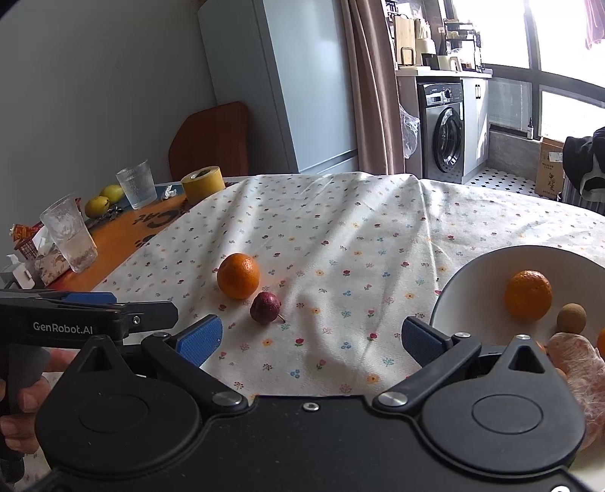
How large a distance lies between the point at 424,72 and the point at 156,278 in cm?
155.0

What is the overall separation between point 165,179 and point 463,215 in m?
1.260

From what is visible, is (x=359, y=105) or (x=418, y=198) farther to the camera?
(x=359, y=105)

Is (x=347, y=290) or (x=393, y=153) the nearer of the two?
(x=347, y=290)

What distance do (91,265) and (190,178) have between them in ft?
0.820

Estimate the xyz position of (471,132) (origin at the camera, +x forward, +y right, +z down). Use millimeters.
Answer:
(1775, 1234, -902)

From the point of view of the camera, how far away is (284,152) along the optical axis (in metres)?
0.971

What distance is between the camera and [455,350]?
76 mm

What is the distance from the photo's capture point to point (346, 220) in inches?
12.90

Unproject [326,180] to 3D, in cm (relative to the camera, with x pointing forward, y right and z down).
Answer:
(46.9, 2.7, -11.8)

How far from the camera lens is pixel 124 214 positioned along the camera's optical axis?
56.4cm

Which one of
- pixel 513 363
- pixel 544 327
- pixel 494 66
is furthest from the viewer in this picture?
pixel 494 66

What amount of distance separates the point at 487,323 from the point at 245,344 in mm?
187

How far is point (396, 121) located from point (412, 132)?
21.7 cm

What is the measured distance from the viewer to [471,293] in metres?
0.178

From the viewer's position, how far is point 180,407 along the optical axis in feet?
0.163

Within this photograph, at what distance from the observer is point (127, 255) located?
387 millimetres

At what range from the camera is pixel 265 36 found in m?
0.727

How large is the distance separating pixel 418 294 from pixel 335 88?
987 mm

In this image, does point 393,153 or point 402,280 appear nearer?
point 402,280

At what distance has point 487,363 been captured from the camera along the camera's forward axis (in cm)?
7.3

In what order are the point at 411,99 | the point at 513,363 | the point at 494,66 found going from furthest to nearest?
the point at 494,66, the point at 411,99, the point at 513,363

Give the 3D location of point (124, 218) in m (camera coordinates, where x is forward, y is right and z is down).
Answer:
(0.546, -0.431, -0.072)
